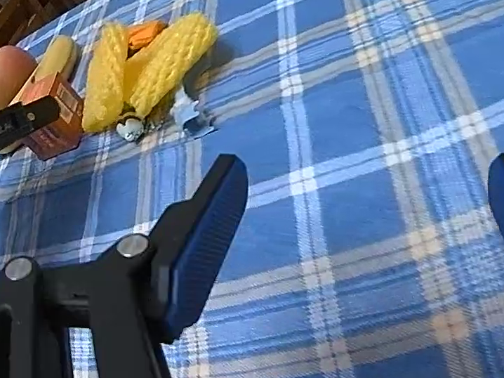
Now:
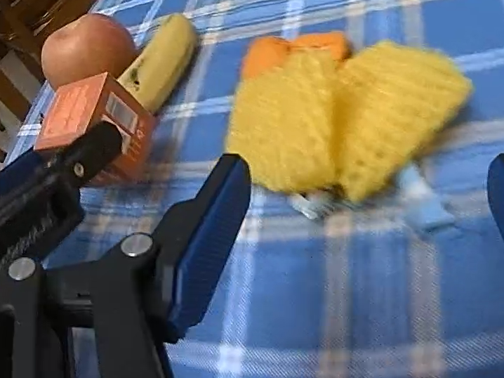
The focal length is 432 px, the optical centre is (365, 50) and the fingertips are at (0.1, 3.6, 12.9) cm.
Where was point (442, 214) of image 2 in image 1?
[193, 114]
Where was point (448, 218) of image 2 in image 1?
[197, 116]
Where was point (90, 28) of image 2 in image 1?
[3, 56]
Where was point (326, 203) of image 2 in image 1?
[139, 128]
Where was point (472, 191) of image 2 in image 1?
[226, 102]
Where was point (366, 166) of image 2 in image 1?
[145, 91]
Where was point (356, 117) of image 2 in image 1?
[146, 66]
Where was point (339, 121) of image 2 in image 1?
[134, 70]
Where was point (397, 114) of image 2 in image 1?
[167, 57]
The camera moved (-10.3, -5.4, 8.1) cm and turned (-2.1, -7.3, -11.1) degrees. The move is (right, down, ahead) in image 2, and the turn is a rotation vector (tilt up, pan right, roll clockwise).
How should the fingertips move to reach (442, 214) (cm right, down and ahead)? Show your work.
Same point in image 1: (193, 114)
Lens distortion: too large to triangulate
Depth ≈ 16.0 cm
Right of the camera ≈ 3.0 cm
Down from the camera ≈ 6.5 cm
Offset = (right, down, depth) - fingertips = (3.0, 6.5, 16.0) - (0.1, 3.6, 12.9) = (2.9, 2.9, 3.1) cm
Is that point where the fingertips would close? no
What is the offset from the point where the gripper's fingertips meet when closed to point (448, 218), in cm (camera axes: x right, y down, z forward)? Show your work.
Same point in image 1: (197, 116)
Lens distortion: too large to triangulate
Depth ≈ 15.9 cm
Right of the camera ≈ 3.3 cm
Down from the camera ≈ 6.6 cm
Offset = (right, down, depth) - fingertips = (3.3, 6.6, 15.9) - (0.1, 3.6, 12.9) = (3.2, 3.0, 3.0) cm
Is that point where the fingertips would close? no
